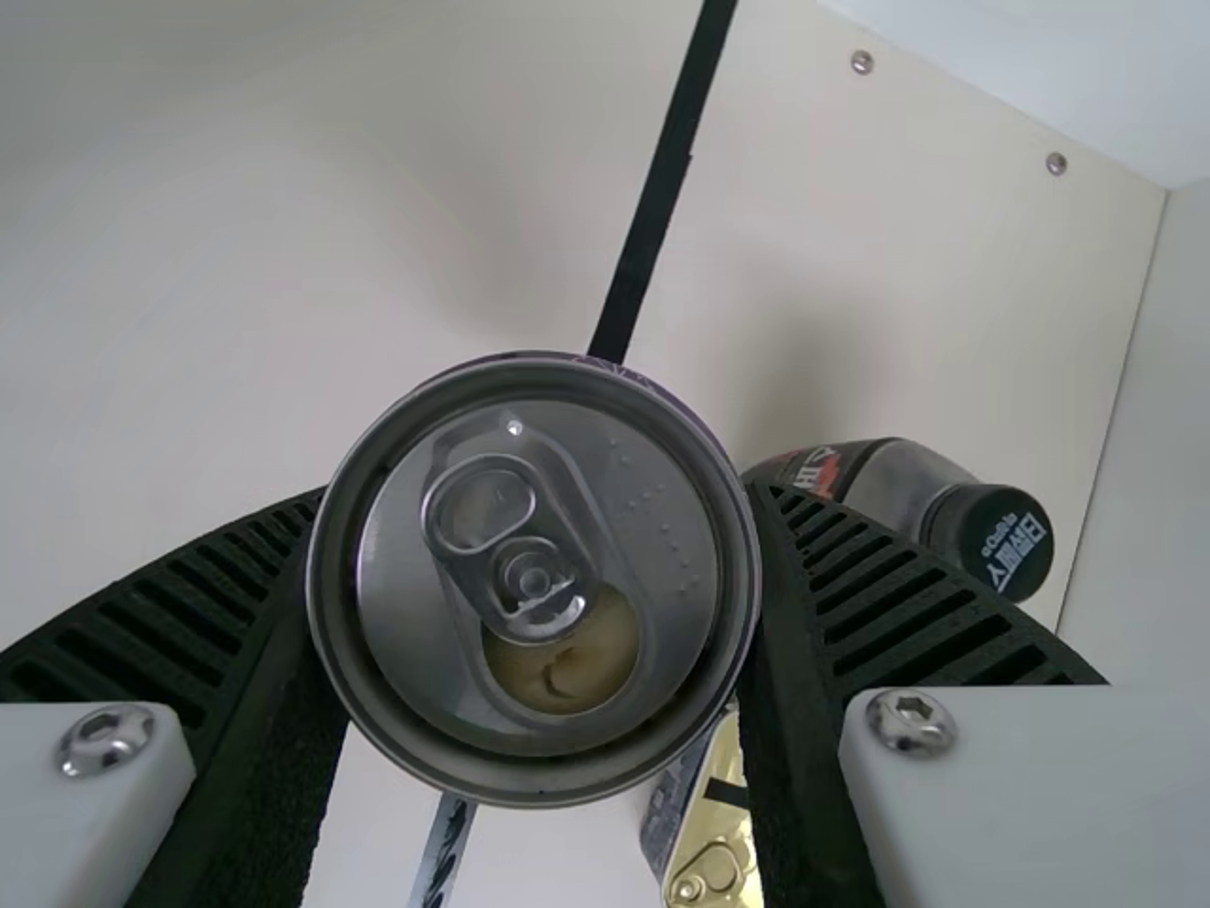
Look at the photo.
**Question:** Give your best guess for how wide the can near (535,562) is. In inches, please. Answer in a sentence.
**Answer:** To fit around the can near (535,562), the fingers should spread 2.2in.

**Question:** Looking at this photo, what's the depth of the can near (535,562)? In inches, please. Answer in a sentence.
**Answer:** The can near (535,562) lies at roughly 3.4in from the camera.

